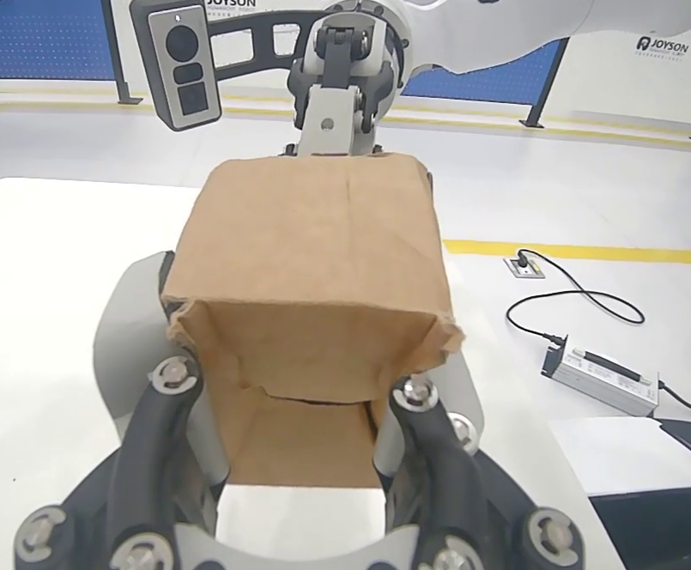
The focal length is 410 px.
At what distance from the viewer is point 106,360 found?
0.09 metres

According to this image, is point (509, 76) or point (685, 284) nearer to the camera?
point (685, 284)

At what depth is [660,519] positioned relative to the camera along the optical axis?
1.820 feet

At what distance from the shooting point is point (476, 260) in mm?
1665

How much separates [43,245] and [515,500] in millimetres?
479

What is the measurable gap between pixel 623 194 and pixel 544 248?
86.6 centimetres

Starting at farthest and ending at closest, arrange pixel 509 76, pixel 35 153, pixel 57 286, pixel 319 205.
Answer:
pixel 509 76 > pixel 35 153 > pixel 57 286 > pixel 319 205

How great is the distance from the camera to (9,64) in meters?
2.36

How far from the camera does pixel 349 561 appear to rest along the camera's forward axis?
0.06 meters

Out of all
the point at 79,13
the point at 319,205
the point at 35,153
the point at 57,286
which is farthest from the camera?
the point at 79,13

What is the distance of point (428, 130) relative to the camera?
2811 millimetres

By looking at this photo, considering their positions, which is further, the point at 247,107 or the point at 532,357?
the point at 247,107

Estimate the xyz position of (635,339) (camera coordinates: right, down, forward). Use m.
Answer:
(0.930, 0.175, 1.381)

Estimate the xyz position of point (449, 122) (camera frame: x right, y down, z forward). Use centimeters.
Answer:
(72.7, -114.3, 297.7)

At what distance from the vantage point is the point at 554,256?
173.7 cm

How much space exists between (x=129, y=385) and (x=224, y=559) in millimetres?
51

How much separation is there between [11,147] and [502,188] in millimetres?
2574

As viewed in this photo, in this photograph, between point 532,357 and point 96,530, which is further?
point 532,357

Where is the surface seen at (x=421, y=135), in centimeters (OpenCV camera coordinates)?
(49.1, -97.9, 275.8)

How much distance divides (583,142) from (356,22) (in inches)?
125.92

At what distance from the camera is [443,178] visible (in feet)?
7.36

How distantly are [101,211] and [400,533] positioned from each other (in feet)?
1.69

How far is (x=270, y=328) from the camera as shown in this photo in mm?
99
